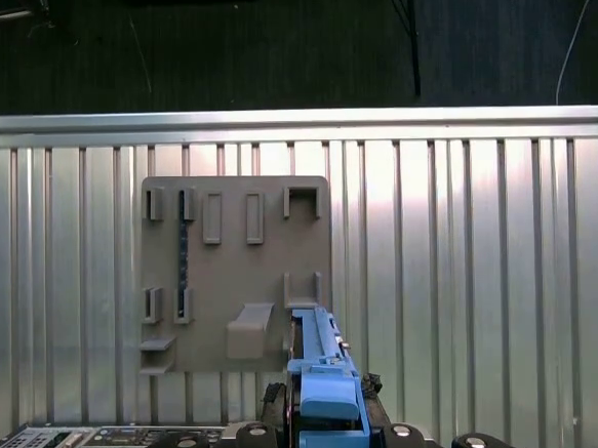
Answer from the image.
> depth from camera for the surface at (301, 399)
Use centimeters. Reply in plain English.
Along the camera's viewing axis, the surface at (301, 399) is 12.6 centimetres out.
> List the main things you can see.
grey plate with holders, ribbed metal surface, blue gripper
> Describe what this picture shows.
A blue gripper reaches over a grey plate with raised holders, which rests on a ribbed, silvery metal surface.
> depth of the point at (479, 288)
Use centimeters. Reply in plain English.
The point at (479, 288) sits 45.2 centimetres from the camera.
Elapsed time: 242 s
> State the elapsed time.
242 s
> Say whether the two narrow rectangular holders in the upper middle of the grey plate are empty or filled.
They look empty.
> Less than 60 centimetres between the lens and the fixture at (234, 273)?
Yes.
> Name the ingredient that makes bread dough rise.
yeast
